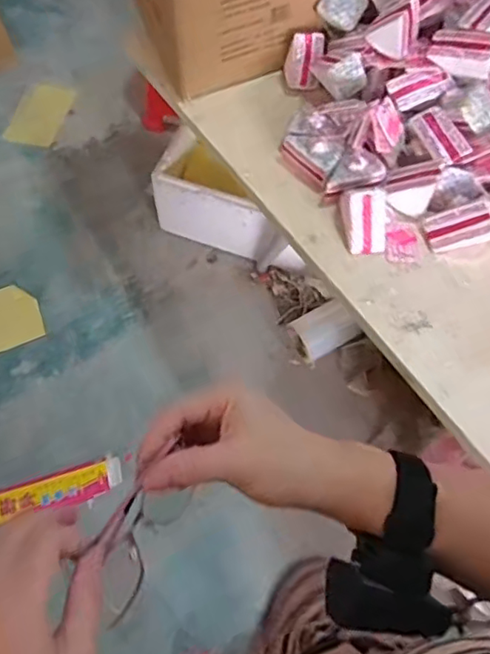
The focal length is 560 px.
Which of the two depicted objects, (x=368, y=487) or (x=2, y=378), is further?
(x=2, y=378)

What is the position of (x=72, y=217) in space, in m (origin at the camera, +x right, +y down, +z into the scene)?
(-0.505, -0.321, 1.577)

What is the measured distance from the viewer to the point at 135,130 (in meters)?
1.750

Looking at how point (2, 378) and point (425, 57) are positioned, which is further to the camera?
point (2, 378)

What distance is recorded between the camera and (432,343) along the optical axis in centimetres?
75.4

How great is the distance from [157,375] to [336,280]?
0.776 meters

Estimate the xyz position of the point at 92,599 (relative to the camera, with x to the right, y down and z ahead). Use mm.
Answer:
(-86, 148, 333)

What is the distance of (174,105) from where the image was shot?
90.6 centimetres

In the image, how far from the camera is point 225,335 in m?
1.557

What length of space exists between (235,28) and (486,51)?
0.361m

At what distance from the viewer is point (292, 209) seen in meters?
0.831

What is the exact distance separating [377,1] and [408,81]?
0.144 metres

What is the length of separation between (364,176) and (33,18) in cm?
180.4

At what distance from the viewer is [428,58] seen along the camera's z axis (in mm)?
786

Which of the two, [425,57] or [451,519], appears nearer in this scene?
[451,519]

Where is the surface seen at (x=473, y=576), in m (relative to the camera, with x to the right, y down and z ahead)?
(0.139, 0.150, 0.392)

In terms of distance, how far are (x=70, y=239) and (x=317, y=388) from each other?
79.3 centimetres

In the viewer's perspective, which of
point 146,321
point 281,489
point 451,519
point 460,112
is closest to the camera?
point 281,489

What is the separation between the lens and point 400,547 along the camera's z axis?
37.0 centimetres

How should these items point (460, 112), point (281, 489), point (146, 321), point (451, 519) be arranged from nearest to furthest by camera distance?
point (281, 489) → point (451, 519) → point (460, 112) → point (146, 321)

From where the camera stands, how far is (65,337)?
4.869ft

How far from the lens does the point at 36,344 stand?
1.474 m

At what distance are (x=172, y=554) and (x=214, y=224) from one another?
0.801 meters
